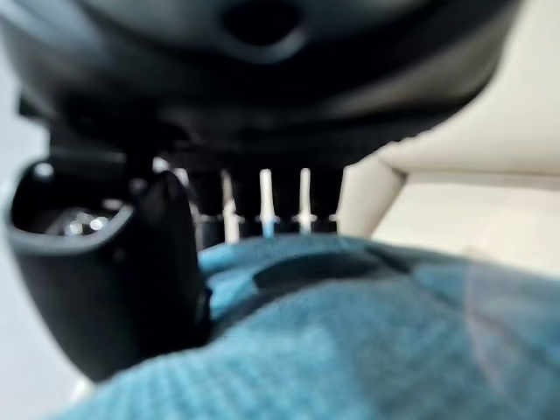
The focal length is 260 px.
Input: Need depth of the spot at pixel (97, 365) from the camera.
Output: 78 millimetres
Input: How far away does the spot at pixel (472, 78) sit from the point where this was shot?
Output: 60 millimetres
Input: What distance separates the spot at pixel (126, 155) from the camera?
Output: 70 millimetres
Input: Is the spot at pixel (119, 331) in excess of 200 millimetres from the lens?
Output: No
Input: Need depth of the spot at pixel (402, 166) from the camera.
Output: 599 millimetres
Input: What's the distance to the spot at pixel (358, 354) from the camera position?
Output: 65 millimetres
